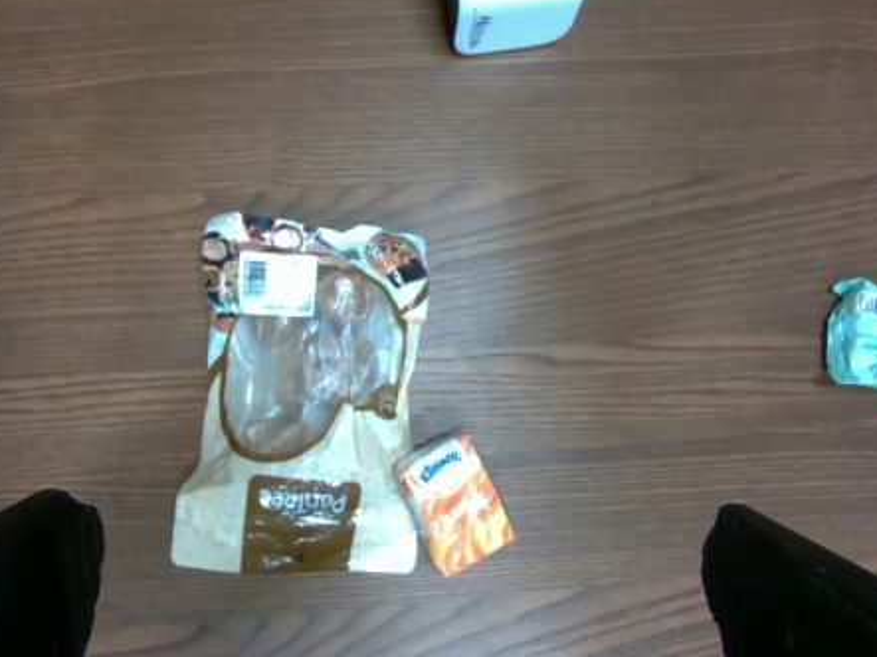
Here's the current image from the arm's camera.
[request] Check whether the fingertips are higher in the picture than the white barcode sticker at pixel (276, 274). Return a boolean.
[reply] False.
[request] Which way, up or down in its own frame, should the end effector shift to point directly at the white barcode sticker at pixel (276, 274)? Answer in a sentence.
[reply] Shift down.
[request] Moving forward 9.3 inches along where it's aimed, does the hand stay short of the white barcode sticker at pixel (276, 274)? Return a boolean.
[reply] true
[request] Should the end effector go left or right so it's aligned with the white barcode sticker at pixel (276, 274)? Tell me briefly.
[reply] Left, as far as I can tell.
